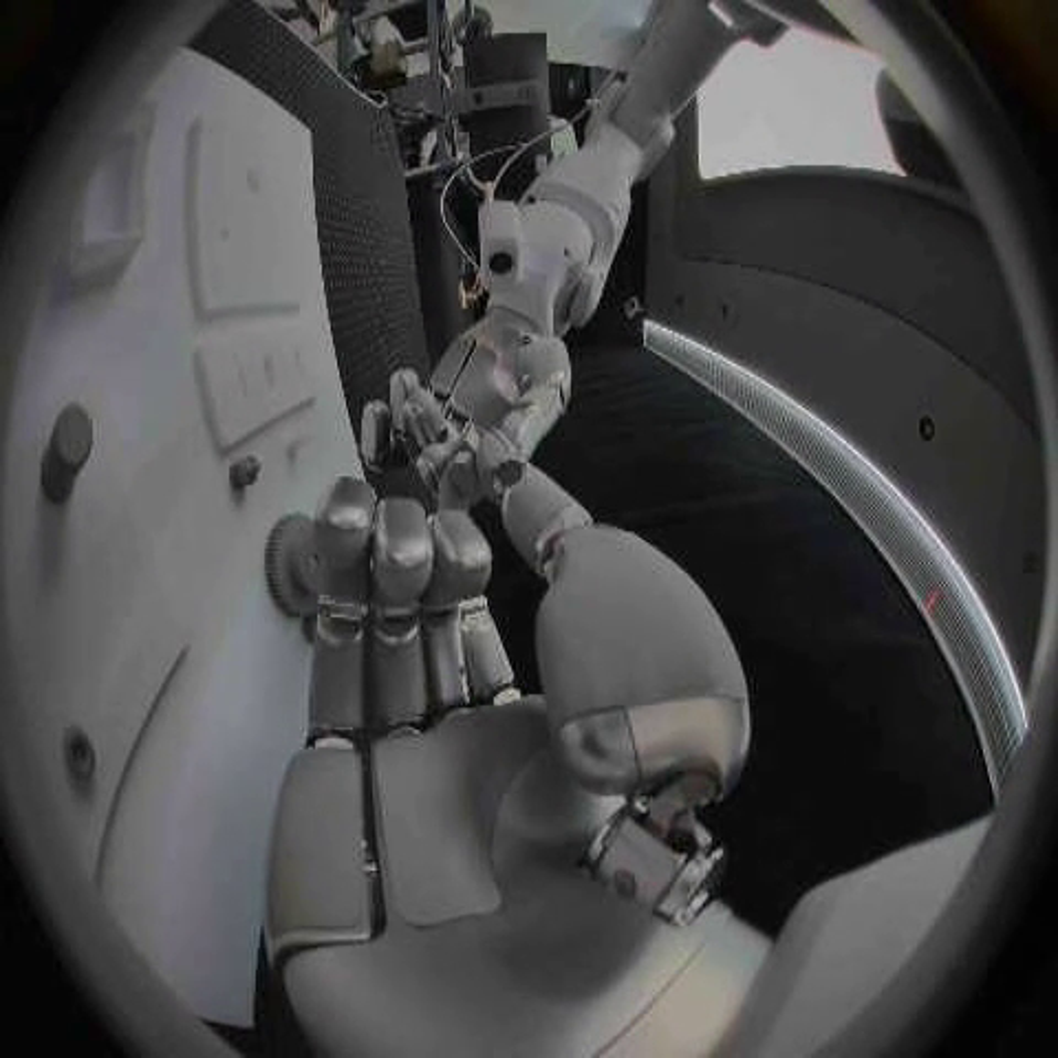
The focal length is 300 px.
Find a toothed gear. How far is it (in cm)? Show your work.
Position in the image: (292, 567)
Edge pixels: (292, 514), (292, 616)
Size in pixels = 616 - 514 = 102 px
Actual size ~ 5.6 cm
Distance from the camera = focal length * actual size / size in pixels = 300 * 5.6 / 102 = 16.5 cm
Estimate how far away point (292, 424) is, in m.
0.183
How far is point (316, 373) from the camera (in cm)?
21.2
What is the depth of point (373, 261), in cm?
32.3
